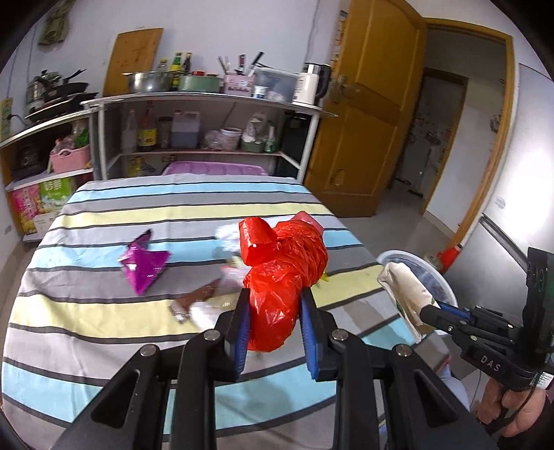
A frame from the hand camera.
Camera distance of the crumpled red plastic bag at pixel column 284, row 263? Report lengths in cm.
11.8 centimeters or so.

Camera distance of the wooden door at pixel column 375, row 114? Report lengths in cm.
115.8 centimeters or so.

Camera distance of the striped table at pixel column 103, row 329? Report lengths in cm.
14.2 centimeters or so.

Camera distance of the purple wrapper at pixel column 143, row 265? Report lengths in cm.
20.3 centimeters or so.

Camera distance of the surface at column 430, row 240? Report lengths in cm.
172.0 centimeters or so.

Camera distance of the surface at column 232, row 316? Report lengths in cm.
8.5 centimeters or so.

